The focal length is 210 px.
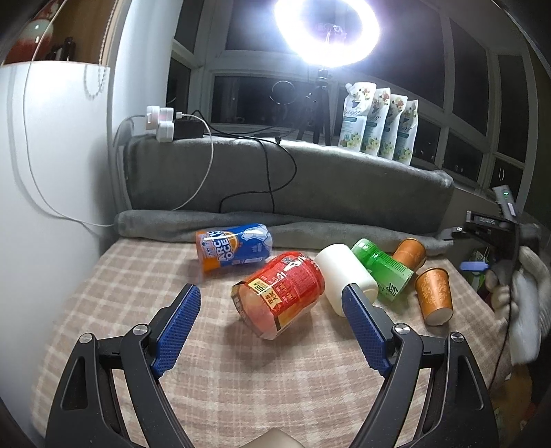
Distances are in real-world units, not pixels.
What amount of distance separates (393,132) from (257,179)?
0.457m

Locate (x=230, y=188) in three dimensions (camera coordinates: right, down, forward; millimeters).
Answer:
(-83, -83, 417)

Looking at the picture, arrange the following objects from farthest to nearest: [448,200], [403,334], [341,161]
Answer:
[448,200] → [341,161] → [403,334]

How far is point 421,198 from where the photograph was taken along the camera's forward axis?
1.424 ft

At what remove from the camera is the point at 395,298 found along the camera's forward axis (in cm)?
31.6

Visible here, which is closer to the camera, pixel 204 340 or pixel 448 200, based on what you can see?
pixel 204 340

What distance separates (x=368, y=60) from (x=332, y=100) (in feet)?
1.288

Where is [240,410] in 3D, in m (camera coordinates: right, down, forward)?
(-0.031, 0.182, 0.154)

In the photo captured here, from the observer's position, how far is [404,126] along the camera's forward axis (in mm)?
525

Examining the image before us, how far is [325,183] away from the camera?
0.417 meters

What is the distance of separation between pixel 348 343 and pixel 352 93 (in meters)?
0.645

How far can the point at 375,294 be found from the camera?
0.851 ft

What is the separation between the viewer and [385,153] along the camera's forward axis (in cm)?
56.2

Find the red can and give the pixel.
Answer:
[281,293]

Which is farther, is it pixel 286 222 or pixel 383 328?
pixel 286 222

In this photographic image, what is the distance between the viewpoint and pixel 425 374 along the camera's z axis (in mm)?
176

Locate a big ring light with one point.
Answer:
(327,29)

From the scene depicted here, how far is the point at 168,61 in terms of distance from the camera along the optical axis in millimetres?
488

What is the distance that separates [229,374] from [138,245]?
1.041 feet
